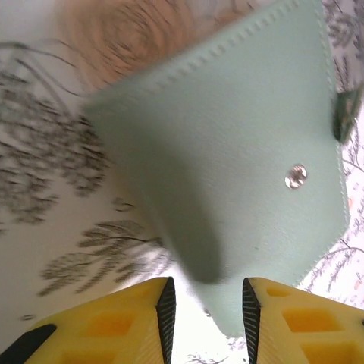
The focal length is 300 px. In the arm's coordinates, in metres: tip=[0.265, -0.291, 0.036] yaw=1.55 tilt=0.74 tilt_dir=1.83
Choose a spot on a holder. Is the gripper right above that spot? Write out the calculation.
Holder: at (239, 151)
Where the gripper would land: (201, 285)
Error right in the picture ≈ 0.008 m
Error up in the picture ≈ 0.044 m
Picture right, in the arm's axes = (cos(yaw), sin(yaw)) = (cos(1.55), sin(1.55)) = (0.021, 1.000)
Picture up, in the arm's axes = (-sin(yaw), cos(yaw)) = (-1.000, 0.021)
Move = error right * picture right + error up * picture up = 0.008 * (0.021, 1.000) + 0.044 * (-1.000, 0.021) = (-0.044, 0.009) m
Target = tip + move = (0.265, -0.291) + (-0.044, 0.009) = (0.221, -0.282) m
Distance to move = sqrt((-0.044)^2 + 0.009^2) = 0.045 m
Lined up (within 0.02 m)? 0.045 >= 0.02, so no
